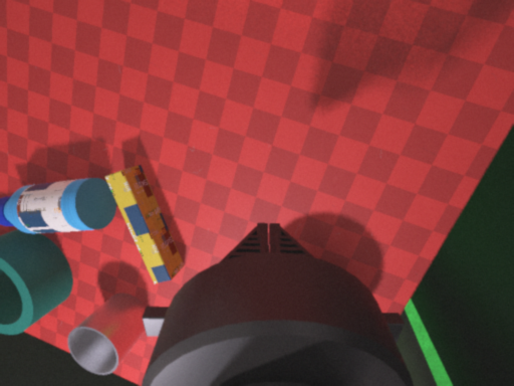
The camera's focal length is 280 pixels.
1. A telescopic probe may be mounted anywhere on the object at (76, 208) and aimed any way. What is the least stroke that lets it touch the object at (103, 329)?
8.6 centimetres
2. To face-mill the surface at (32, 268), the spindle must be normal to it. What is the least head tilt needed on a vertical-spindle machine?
90 degrees
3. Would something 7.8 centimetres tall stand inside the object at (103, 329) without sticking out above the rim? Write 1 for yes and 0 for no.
0
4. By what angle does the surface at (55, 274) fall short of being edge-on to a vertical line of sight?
0 degrees
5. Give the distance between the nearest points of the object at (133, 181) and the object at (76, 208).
1.8 centimetres
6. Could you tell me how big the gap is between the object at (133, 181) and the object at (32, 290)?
12.0 centimetres
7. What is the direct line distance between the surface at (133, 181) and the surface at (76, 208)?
4.9 centimetres
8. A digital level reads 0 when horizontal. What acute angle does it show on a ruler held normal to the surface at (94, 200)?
0 degrees
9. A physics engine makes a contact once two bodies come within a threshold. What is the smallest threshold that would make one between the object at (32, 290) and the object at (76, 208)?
1.9 centimetres
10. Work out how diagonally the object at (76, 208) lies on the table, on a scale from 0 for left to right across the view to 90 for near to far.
8 degrees
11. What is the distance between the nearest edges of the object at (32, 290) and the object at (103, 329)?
4.6 centimetres
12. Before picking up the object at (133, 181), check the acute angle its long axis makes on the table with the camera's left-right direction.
70 degrees
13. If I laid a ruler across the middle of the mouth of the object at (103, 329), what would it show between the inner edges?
5.2 centimetres
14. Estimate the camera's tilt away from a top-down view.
20 degrees
